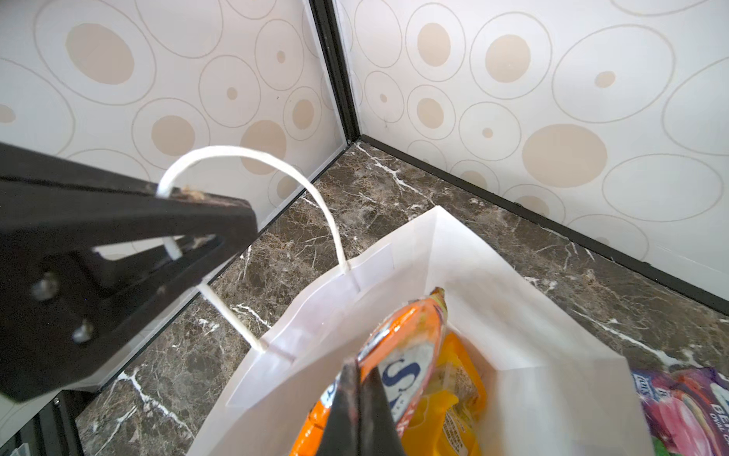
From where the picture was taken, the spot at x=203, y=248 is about 0.11 meters away.
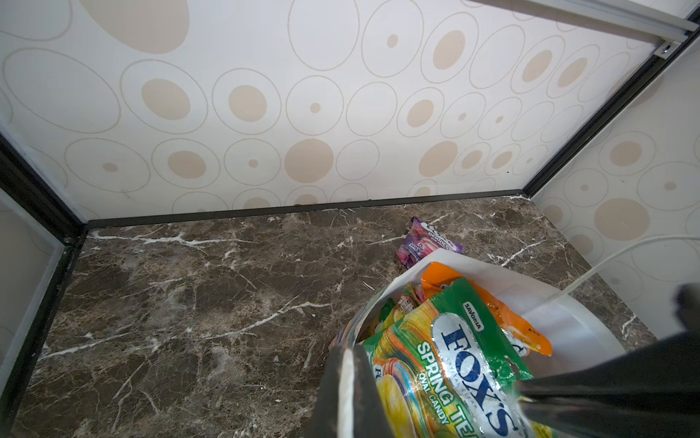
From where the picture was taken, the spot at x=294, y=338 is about 0.39 meters away.
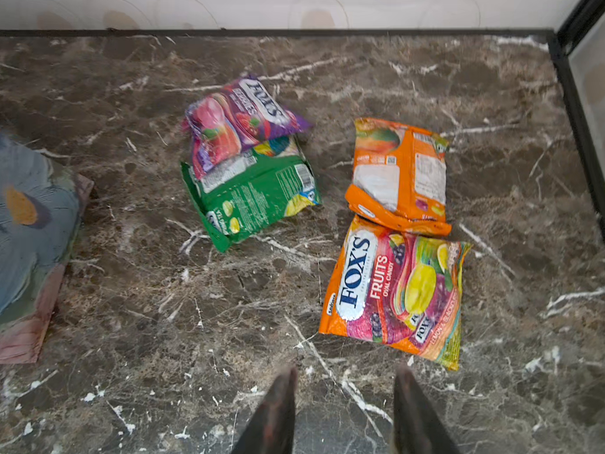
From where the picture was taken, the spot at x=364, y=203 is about 0.34 meters away.
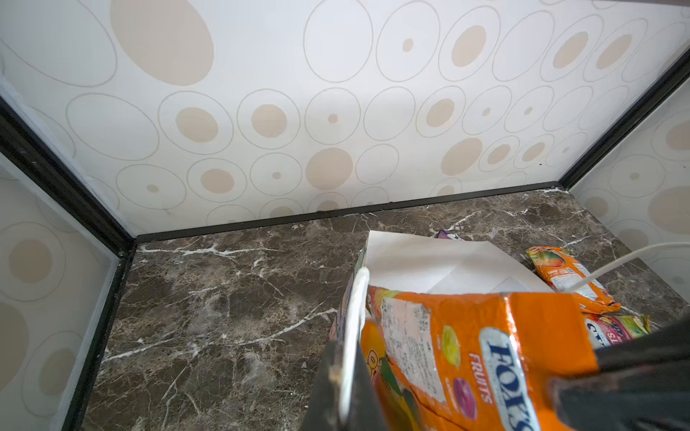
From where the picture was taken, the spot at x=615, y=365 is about 0.08 meters away.
